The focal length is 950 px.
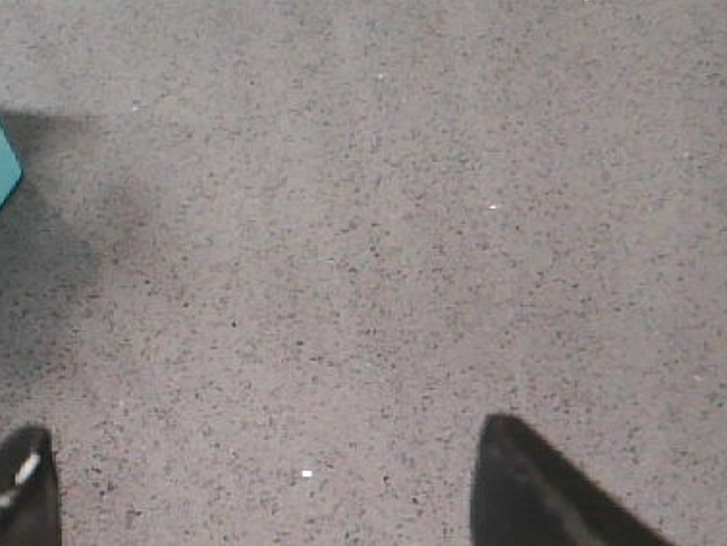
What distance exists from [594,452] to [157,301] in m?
0.233

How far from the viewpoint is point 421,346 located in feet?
1.512

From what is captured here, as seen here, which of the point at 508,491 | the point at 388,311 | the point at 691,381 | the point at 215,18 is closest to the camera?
the point at 508,491

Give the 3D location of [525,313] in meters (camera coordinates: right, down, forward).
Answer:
(0.076, 0.019, 0.462)

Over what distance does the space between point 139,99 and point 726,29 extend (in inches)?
13.87

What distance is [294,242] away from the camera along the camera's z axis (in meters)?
0.514

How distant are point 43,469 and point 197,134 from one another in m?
0.498

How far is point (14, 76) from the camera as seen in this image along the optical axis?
64.9 centimetres

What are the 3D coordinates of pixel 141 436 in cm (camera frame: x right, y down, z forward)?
(-10.7, 8.0, 45.7)

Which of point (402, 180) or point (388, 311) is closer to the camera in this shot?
point (388, 311)

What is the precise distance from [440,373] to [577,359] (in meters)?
0.061

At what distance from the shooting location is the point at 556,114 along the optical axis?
535 millimetres

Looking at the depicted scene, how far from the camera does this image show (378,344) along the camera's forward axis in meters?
0.465

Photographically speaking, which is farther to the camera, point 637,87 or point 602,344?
point 637,87

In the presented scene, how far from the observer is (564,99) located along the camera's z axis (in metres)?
0.542

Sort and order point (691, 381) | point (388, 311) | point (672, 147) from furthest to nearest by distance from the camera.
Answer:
point (672, 147) > point (388, 311) > point (691, 381)

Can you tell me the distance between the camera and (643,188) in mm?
494

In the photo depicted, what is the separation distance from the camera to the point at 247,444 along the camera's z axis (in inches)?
17.48

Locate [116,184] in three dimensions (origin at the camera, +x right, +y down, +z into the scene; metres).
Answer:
(-0.150, -0.054, 0.565)

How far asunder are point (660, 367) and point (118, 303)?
0.896 ft

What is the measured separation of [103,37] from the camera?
2.155 feet

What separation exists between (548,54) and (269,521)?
315 mm

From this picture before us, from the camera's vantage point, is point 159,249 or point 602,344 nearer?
point 602,344
